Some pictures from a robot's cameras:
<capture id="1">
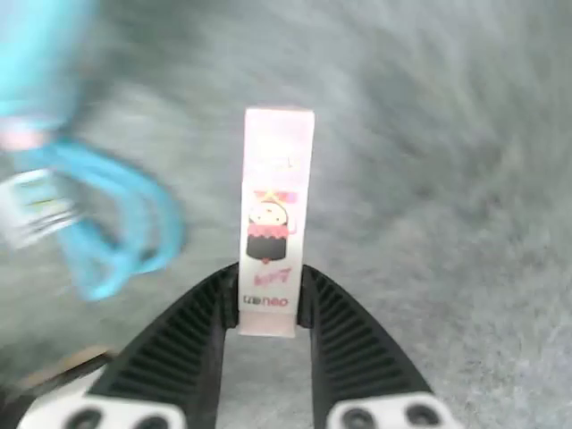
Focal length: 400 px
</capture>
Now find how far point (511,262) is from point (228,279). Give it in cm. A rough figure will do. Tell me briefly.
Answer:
approx 16 cm
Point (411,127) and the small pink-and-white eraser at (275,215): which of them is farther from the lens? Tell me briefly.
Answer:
Point (411,127), by depth.
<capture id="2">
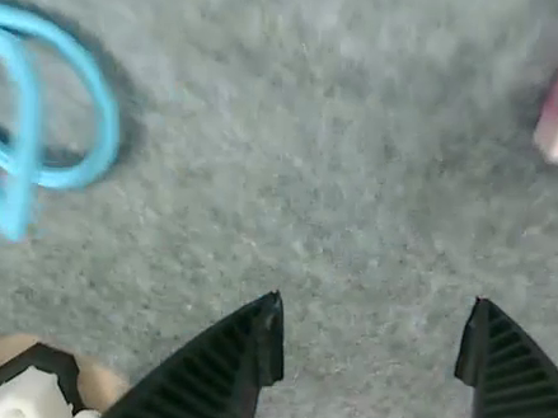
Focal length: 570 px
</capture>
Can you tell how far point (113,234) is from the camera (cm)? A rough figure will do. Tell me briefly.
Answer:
About 18 cm.
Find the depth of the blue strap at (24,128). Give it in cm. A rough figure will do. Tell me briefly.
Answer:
Somewhere near 16 cm.
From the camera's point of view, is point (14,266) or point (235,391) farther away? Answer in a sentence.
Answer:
I'd go with point (14,266).
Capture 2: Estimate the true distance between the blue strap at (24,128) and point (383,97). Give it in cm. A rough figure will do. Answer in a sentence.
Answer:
I'd say 10 cm.
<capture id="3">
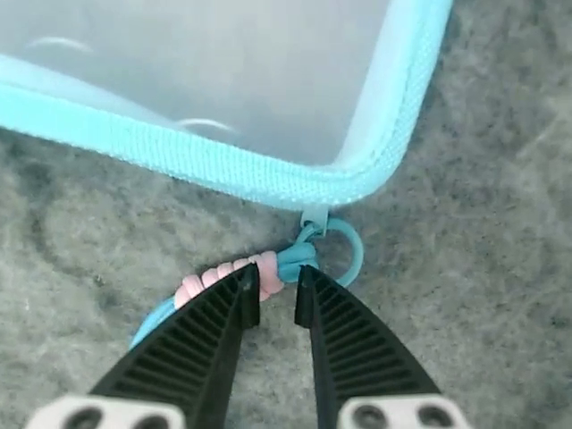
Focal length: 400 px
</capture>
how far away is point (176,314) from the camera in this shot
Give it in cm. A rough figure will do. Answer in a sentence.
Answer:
The depth is 10 cm.
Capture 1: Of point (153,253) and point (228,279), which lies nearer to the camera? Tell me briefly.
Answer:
Point (228,279).
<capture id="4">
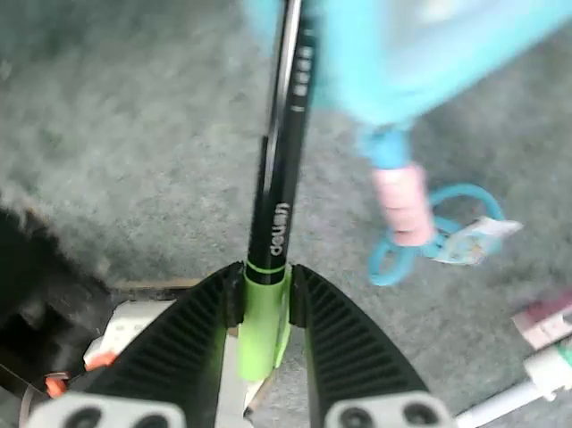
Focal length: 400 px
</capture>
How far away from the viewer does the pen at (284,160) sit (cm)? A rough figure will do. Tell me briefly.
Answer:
Maybe 11 cm.
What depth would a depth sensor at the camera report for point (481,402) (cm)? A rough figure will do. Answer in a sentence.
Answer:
I'd say 28 cm.
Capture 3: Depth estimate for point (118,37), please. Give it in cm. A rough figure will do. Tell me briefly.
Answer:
Somewhere near 13 cm.
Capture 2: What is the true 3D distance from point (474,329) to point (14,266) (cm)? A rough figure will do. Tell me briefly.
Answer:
Best guess: 15 cm.
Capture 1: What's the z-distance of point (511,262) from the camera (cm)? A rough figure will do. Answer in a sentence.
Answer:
Its depth is about 21 cm.
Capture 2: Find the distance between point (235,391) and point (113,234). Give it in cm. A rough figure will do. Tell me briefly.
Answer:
About 10 cm.
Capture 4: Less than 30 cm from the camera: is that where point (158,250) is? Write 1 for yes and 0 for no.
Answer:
1
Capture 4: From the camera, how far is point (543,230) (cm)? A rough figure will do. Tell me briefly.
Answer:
Approximately 21 cm.
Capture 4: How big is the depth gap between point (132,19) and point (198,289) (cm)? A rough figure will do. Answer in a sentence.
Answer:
Point (132,19) is 6 cm farther back.
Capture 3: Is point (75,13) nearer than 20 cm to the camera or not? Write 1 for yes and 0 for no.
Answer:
1
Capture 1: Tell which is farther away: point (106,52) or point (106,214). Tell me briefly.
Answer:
Point (106,214).
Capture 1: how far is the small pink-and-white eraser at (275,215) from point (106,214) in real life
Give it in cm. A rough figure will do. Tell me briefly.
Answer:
Around 12 cm, point to point.
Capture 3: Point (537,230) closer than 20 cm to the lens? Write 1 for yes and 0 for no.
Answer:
1
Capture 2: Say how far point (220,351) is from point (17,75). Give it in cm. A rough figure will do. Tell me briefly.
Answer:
roughly 10 cm
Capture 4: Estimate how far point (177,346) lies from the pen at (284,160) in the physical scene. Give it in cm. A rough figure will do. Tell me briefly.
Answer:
Looks like 5 cm.
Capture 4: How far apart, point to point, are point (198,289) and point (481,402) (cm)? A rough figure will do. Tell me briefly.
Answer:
Roughly 25 cm.
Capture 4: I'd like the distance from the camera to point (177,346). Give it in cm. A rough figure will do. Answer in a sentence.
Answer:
I'd say 9 cm.
